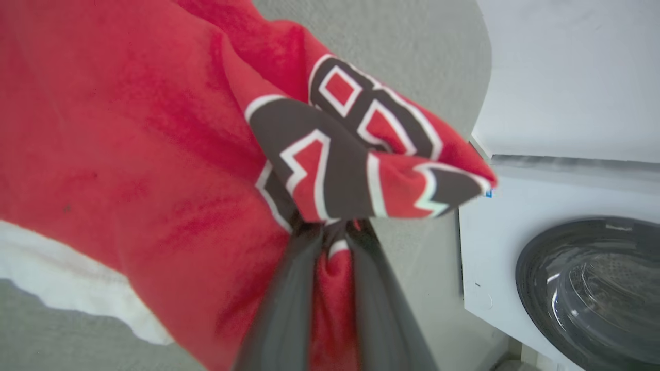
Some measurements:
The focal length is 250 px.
| measured depth of point 422,40 | 9.0in |
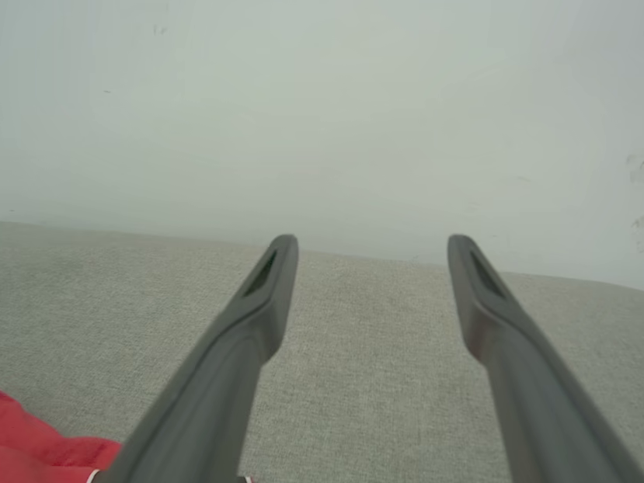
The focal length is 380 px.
| measured depth of point 355,397 | 10.8in |
